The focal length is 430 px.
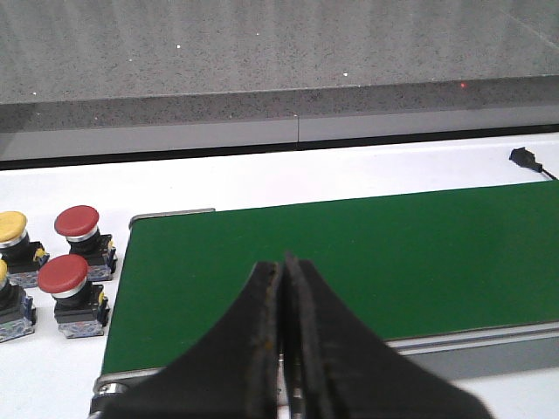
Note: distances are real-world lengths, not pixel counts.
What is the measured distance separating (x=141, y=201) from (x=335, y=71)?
0.984ft

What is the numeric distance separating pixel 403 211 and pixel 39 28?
658 millimetres

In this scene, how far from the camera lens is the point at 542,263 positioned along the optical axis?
1.147 feet

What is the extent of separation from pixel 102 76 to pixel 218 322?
557 mm

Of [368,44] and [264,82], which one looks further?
[368,44]

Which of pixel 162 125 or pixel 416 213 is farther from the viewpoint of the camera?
pixel 162 125

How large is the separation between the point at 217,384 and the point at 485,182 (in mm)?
548

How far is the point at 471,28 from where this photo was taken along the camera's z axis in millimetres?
678

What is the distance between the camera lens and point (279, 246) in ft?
1.210

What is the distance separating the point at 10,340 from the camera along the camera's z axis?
1.242 ft

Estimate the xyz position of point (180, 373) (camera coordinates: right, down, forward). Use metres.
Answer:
(-0.015, 0.027, 0.063)

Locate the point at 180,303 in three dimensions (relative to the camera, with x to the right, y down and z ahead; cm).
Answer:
(-7.6, 8.6, 32.7)

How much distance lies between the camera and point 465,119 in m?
0.597

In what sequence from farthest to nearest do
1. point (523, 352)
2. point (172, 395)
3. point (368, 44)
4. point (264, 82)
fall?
point (368, 44) > point (264, 82) > point (523, 352) > point (172, 395)

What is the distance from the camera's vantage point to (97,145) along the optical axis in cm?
57.0

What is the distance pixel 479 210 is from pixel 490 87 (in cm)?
23.3

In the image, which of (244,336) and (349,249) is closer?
(244,336)

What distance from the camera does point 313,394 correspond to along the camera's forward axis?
0.068 meters

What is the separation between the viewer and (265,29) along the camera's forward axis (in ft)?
2.268

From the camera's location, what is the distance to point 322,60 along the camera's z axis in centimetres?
59.5

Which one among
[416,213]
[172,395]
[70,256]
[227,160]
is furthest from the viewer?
[227,160]

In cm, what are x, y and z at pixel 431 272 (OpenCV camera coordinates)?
(12.1, 6.6, 34.5)

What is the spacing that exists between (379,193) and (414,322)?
234 millimetres
